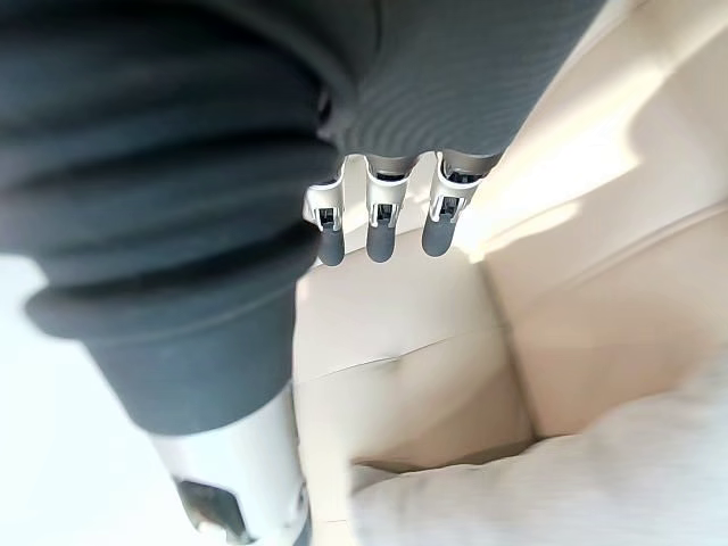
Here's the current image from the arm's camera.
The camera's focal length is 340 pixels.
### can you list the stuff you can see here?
robot hand, beige upholstery, pale soft item

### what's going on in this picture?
a robot hand with dark fingertips and a ribbed dark sleeve is held over a beige padded seat in bright light, with a pale soft item in the corner.

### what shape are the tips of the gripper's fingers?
rounded, like little capsules

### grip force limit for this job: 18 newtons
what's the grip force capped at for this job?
it's capped at 18 newtons.

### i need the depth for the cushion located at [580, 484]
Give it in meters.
0.236

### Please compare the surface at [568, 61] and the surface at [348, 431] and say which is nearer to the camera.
surface at [568, 61]

